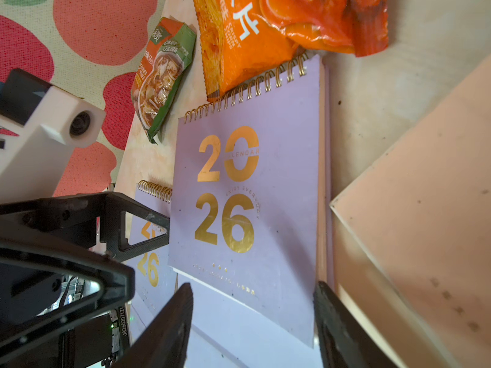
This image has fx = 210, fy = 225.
wrist-cam end effector alignment to the orange snack packet @ (242, 41): 7mm to the left; 101mm up
fingers to the orange snack packet @ (242, 41) forward along the approach axis: 90mm
